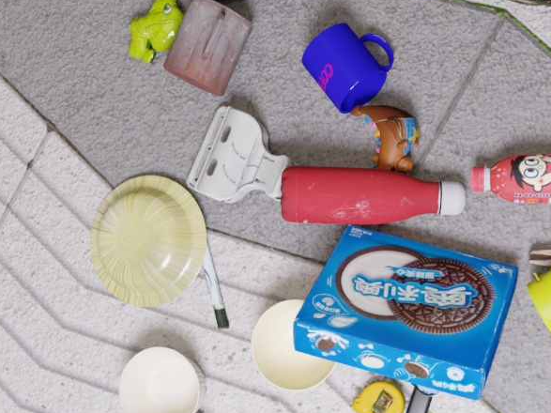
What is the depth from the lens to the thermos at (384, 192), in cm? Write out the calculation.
Edges: (280, 194), (465, 199)
Actual span parallel to the image plane: about 24.1 cm
Span in pixels = sqrt((465 - 280)^2 + (199 - 194)^2) = 185 px
Focal length: about 860 px
Distance from the camera = focal length * actual span / span in pixels = 860 * 24.1 / 185 = 112.0 cm
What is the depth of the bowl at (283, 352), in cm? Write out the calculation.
Edges: (267, 308), (307, 389)
Actual span parallel to the image plane: about 11.9 cm
Span in pixels = sqrt((307 - 267)^2 + (389 - 308)^2) = 90 px
Distance from the camera = focal length * actual span / span in pixels = 860 * 11.9 / 90 = 113.7 cm
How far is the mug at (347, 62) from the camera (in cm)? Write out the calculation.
Edges: (323, 29), (375, 95)
Actual span parallel to the image plane: about 11.1 cm
Span in pixels = sqrt((375 - 323)^2 + (95 - 29)^2) = 84 px
Distance from the camera = focal length * actual span / span in pixels = 860 * 11.1 / 84 = 113.6 cm
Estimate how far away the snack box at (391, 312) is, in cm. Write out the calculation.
Edges: (314, 282), (499, 339)
Actual span parallel to the image plane: about 24.1 cm
Span in pixels = sqrt((499 - 314)^2 + (339 - 282)^2) = 194 px
Distance from the camera = focal length * actual span / span in pixels = 860 * 24.1 / 194 = 106.8 cm
